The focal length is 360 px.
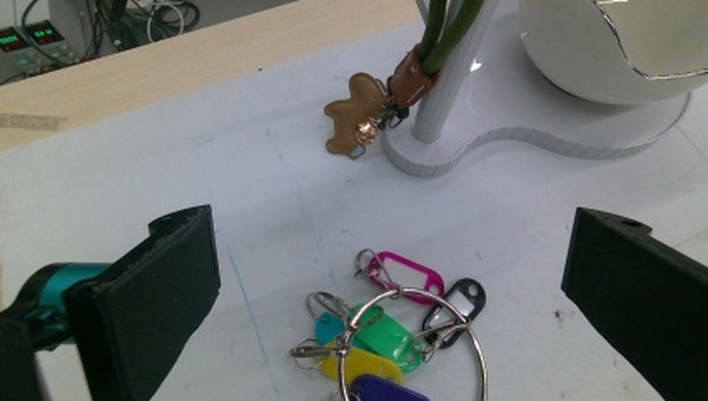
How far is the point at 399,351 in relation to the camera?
203 millimetres

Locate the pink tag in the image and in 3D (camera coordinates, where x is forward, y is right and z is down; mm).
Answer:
(406, 273), at (224, 32, 45)

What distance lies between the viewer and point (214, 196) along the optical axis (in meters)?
0.240

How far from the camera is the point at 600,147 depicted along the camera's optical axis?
9.84 inches

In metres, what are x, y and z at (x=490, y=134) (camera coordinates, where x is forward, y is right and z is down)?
(0.254, 0.095, -0.046)

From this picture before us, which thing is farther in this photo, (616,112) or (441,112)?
(616,112)

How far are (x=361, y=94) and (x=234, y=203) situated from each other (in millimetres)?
111

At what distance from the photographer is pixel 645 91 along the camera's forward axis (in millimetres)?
215

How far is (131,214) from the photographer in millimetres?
233

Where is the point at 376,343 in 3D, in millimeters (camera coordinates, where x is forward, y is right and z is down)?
(202, 12, 80)

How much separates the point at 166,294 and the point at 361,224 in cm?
17.2

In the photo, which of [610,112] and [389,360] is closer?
[389,360]

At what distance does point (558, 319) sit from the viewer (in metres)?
0.218

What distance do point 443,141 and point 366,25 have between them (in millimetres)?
146

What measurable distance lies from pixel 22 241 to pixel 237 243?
0.133 meters

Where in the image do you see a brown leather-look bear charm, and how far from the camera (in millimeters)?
(354, 116), 245 millimeters

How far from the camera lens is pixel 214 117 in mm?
262

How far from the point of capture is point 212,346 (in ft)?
0.676

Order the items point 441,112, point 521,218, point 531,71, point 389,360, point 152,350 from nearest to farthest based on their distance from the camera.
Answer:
1. point 152,350
2. point 389,360
3. point 441,112
4. point 521,218
5. point 531,71
